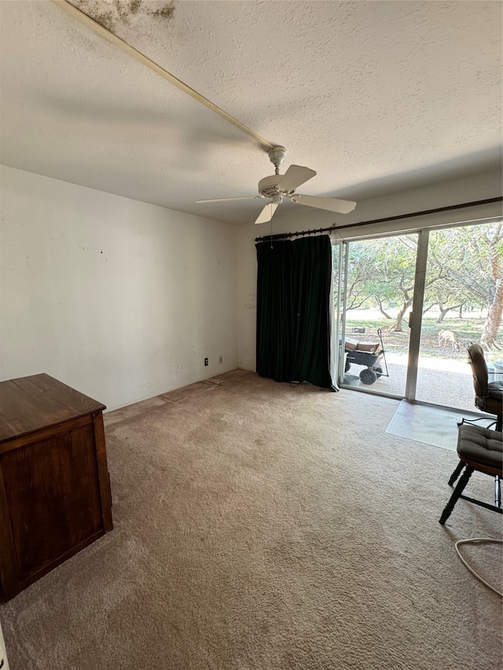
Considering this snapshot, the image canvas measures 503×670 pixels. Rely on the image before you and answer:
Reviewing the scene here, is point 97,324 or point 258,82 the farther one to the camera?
point 97,324

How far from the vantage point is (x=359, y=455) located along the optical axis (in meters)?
2.27

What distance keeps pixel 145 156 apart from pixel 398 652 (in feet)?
10.5

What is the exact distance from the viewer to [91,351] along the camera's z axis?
9.52 feet

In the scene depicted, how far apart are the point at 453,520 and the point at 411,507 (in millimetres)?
220

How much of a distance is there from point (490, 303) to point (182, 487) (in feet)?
11.1

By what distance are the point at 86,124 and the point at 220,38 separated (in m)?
1.08

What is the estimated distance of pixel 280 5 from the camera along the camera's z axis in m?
1.04

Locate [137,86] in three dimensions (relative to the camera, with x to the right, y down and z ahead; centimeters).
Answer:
(-61, -132, 142)

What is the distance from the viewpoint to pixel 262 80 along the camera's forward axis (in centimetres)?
140

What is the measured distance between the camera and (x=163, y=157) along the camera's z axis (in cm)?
213

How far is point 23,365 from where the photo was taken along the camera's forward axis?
8.10ft

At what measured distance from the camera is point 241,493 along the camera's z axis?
1.84 meters

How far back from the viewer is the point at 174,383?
3.79 metres

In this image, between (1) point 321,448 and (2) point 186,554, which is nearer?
(2) point 186,554

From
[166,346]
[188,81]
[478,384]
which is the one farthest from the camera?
[166,346]

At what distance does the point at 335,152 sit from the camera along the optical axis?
7.03ft

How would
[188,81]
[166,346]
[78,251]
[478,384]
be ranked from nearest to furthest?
[188,81]
[478,384]
[78,251]
[166,346]

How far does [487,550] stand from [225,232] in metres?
4.34

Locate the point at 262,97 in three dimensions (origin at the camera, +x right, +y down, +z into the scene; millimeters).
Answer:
(60, -1352, 1517)

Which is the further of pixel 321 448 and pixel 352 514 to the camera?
pixel 321 448

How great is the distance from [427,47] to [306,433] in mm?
2697

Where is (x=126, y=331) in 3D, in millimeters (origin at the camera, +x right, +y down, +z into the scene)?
(-1500, -38, 3188)
